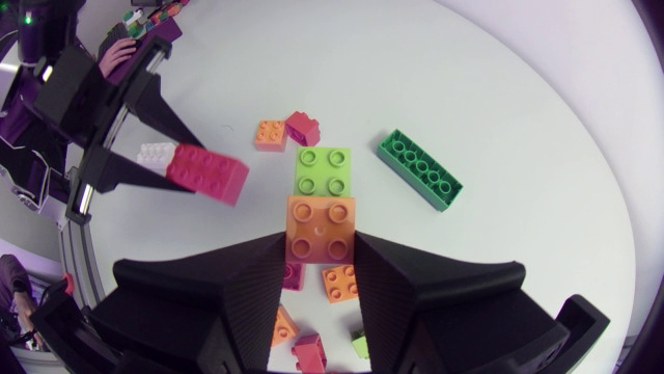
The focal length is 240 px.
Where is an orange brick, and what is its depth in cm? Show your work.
Pixel: (322, 214)
Edges: (286, 229), (354, 229)
Span in pixels = 354 − 286 = 68 px
Real span ≈ 3.2 cm
Depth = focal length × real span ÷ span in pixels = 240 × 3.2 ÷ 68 = 11.3 cm
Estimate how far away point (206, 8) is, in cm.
48.5
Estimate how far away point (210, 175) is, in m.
0.144
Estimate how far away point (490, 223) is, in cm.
21.2
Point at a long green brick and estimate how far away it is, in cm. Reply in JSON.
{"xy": [399, 152], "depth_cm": 23.2}
